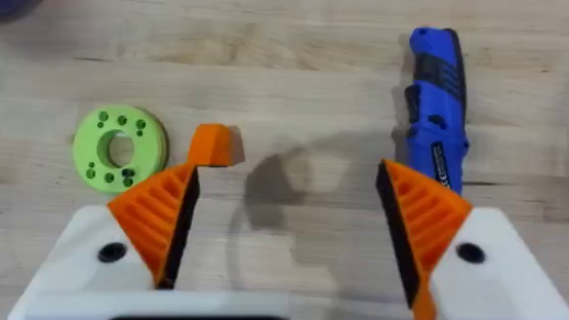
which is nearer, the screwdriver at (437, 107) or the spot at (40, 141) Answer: The screwdriver at (437, 107).
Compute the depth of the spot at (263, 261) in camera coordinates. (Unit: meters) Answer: Roughly 0.377 meters.
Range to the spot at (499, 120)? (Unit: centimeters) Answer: Roughly 37.1 centimeters.
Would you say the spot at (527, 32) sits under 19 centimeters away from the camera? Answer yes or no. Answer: No.
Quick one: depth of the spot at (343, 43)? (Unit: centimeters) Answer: Roughly 38.0 centimeters.
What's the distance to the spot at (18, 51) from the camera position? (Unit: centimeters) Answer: Roughly 39.4 centimeters.
